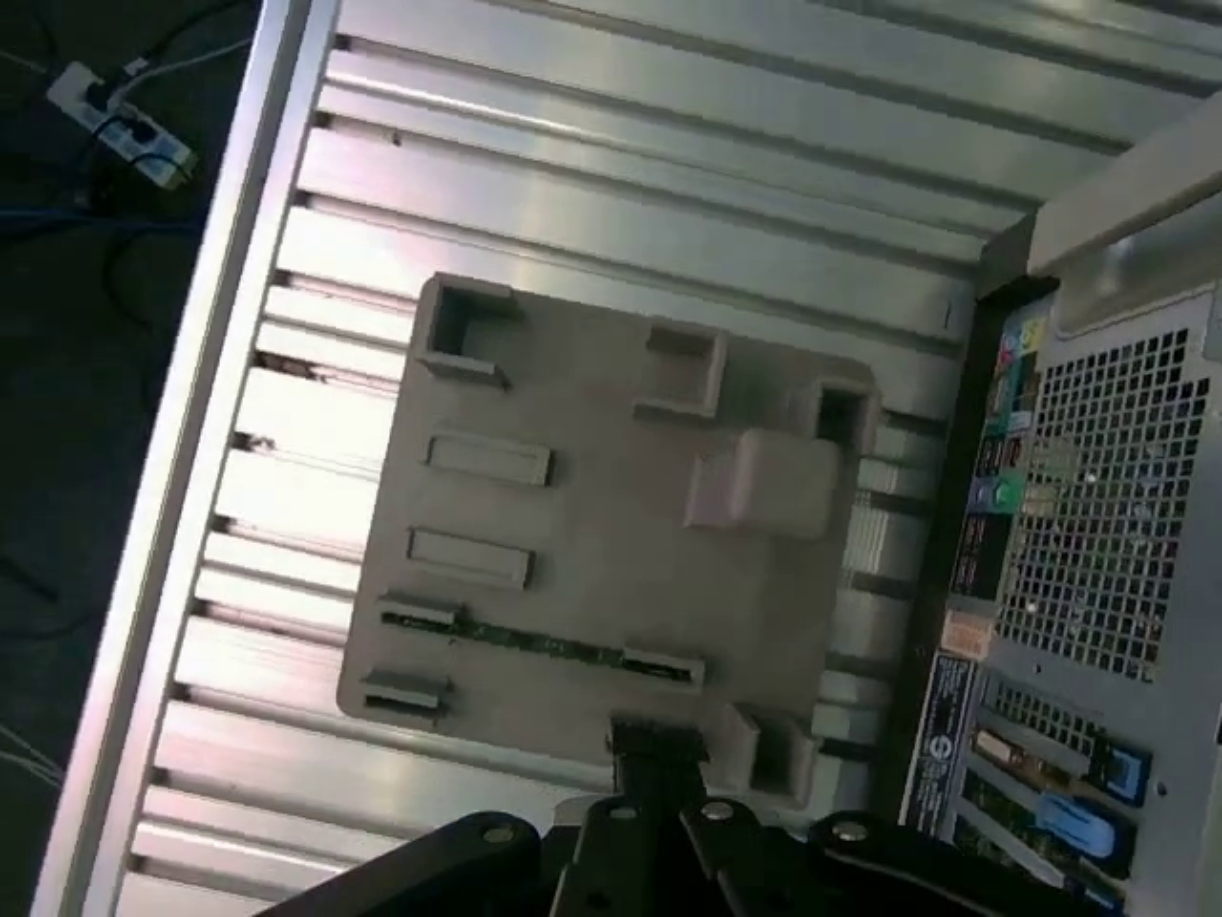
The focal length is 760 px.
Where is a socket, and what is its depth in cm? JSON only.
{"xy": [69, 90], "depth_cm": 114.4}
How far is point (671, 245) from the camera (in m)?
0.361
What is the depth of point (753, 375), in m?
0.354
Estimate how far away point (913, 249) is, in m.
0.364
